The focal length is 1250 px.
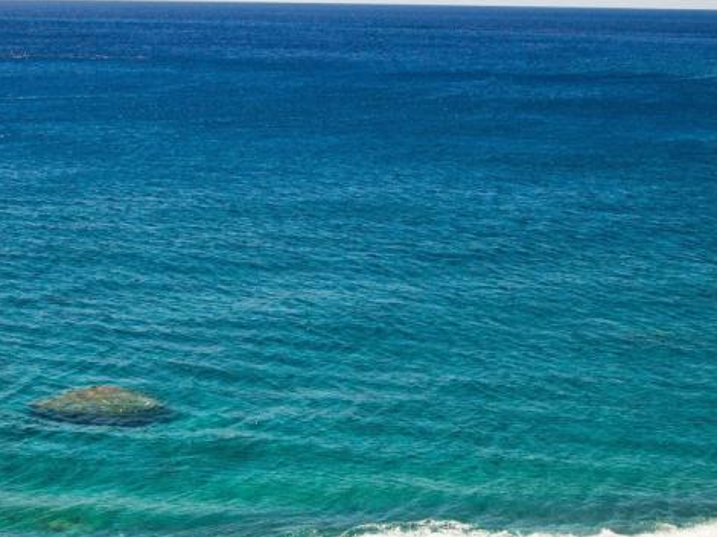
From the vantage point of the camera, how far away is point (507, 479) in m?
32.5

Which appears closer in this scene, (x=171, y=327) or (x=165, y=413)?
(x=165, y=413)

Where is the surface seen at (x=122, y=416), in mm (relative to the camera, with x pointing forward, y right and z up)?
(34917, -6688, -4179)

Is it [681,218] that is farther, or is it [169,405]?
[681,218]

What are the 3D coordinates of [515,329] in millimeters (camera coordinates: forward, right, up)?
(44400, 5443, -2129)

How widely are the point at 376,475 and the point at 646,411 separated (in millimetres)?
9461

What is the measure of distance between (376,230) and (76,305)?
1861 centimetres

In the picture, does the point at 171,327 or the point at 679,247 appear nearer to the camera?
the point at 171,327

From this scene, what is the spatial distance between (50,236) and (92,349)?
681 inches

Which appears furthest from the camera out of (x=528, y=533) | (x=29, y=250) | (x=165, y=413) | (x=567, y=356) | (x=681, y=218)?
(x=681, y=218)

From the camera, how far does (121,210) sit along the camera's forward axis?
6295cm

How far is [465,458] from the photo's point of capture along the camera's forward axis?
33.6 metres

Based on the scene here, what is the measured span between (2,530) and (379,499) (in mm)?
9152

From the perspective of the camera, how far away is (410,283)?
164ft

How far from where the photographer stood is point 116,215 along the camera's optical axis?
61700 mm

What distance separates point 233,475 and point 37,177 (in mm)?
44936

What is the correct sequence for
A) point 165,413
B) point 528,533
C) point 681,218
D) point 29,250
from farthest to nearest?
point 681,218, point 29,250, point 165,413, point 528,533

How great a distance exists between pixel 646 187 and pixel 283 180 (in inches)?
829

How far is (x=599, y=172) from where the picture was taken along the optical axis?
259 feet

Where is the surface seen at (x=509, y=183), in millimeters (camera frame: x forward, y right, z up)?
(74126, 8764, 5022)

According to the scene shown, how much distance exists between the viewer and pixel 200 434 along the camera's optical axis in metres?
34.1

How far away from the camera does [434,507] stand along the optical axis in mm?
30822

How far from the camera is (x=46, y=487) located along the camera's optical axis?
30.7 meters
